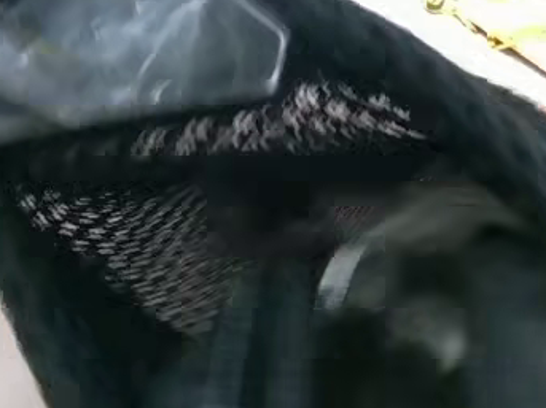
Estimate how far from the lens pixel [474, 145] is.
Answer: roughly 6.8 centimeters
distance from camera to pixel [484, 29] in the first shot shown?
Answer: roughly 32.9 centimeters
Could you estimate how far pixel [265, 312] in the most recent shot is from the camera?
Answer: roughly 7.3 centimeters
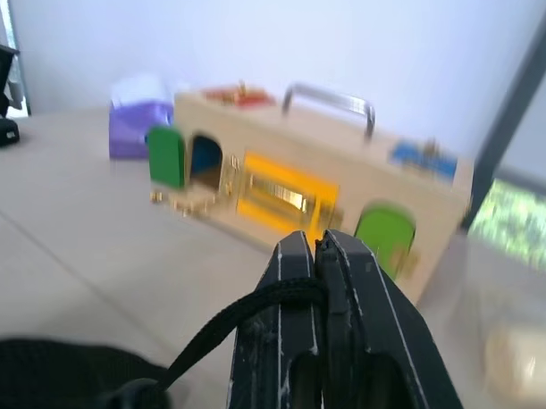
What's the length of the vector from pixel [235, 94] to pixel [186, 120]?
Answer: roughly 6.8 centimeters
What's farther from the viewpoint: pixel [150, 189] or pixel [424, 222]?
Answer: pixel [150, 189]
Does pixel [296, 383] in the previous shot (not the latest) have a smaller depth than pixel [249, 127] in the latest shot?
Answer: yes
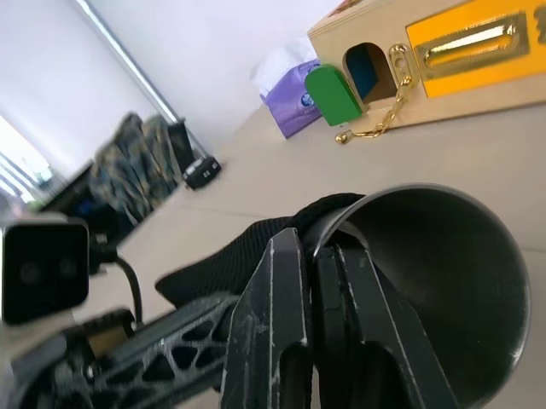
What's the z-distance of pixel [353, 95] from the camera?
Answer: roughly 35.7 centimeters
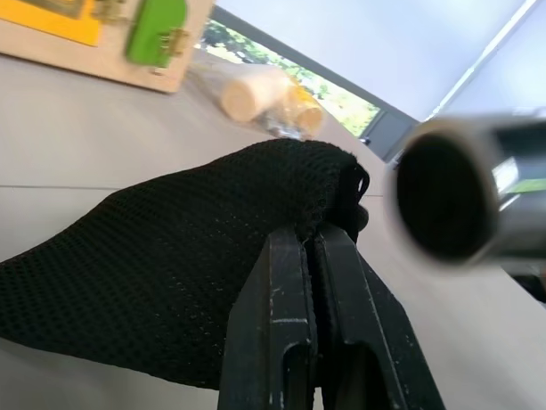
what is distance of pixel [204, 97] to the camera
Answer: roughly 43.2 centimeters
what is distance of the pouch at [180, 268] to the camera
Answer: roughly 11.3 centimeters
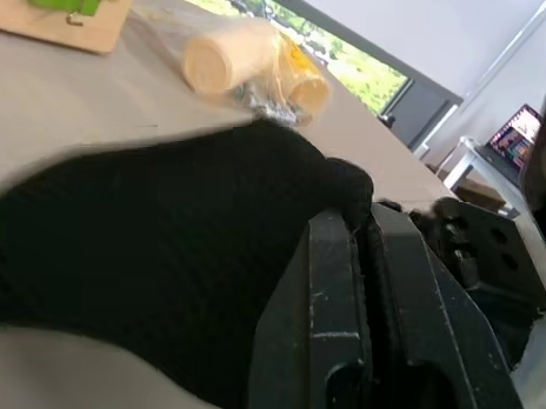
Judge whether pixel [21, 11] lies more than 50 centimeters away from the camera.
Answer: no
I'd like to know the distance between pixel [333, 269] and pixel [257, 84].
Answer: roughly 38.1 centimeters
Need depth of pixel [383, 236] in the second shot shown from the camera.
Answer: roughly 29.3 centimeters
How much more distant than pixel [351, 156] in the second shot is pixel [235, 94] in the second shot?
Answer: roughly 10.7 centimeters
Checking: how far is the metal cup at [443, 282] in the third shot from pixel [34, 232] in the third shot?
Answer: roughly 16.3 centimeters
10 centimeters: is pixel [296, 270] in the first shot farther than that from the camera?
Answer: no
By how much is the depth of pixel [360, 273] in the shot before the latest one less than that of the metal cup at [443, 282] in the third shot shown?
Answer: 4.2 centimeters
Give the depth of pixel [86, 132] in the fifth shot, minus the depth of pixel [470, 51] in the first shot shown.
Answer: -5.7 centimeters
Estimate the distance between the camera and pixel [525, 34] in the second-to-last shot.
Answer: roughly 120.3 centimeters
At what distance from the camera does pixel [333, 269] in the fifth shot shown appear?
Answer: roughly 7.0 centimeters
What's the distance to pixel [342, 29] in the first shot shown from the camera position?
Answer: roughly 7.0 centimeters
